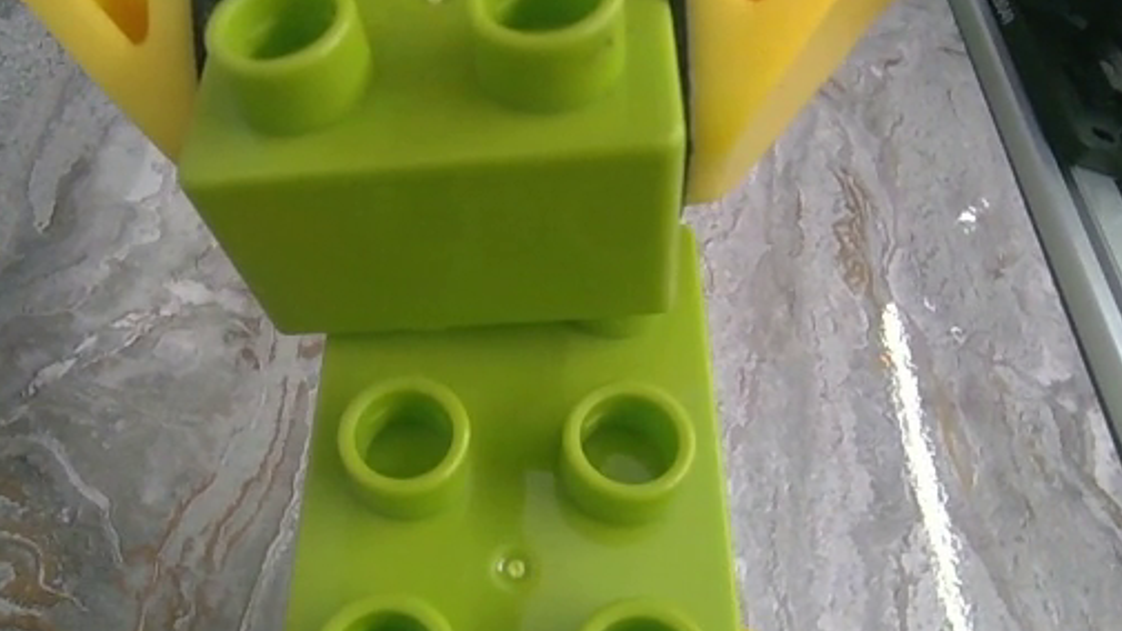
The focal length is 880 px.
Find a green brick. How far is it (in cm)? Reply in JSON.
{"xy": [425, 198], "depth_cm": 5.5}
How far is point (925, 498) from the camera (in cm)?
22.5
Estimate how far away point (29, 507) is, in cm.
15.5
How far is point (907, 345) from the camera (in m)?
0.25
